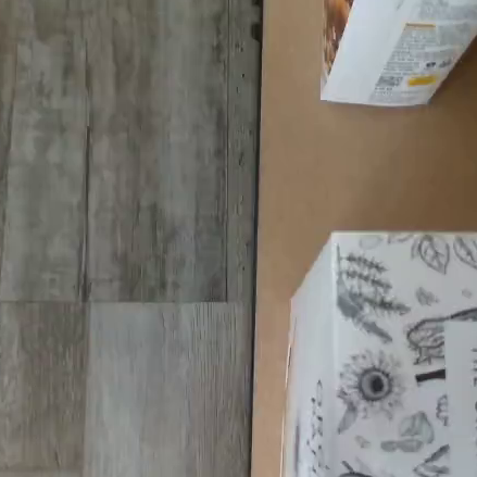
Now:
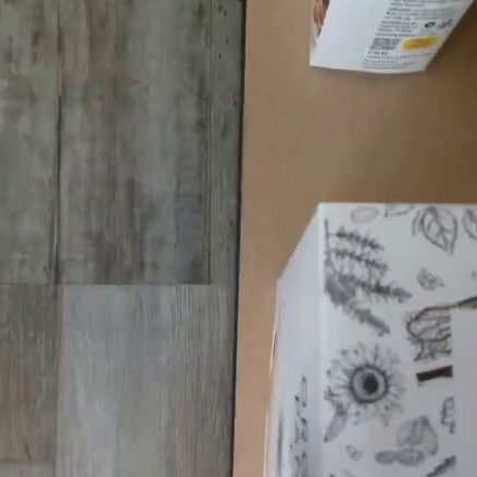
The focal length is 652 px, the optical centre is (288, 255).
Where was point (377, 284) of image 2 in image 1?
[382, 300]
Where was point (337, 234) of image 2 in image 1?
[347, 258]
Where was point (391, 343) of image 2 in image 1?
[394, 350]
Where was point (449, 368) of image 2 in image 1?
[443, 371]
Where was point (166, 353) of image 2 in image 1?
[186, 367]
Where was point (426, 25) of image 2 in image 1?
[427, 65]
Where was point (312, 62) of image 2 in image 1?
[323, 97]
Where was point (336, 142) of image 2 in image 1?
[345, 170]
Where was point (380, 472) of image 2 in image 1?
[385, 458]
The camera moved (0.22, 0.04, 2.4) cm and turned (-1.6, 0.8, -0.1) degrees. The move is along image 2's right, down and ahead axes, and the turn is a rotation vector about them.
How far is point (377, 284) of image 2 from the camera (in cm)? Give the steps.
In image 1: (382, 300)
Lens distortion: small
Without the rotation = (382, 300) rotated by (1.6, -0.8, 0.1) degrees = (373, 282)
Shift in x = 373 − 377 = -4 px, too small to triangulate
Depth ≈ 12.7 cm
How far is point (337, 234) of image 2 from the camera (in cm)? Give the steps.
In image 1: (347, 258)
Lens distortion: small
Without the rotation = (347, 258) rotated by (1.6, -0.8, 0.1) degrees = (338, 240)
Shift in y = 240 − 234 = 6 px, too small to triangulate
Depth ≈ 12.9 cm
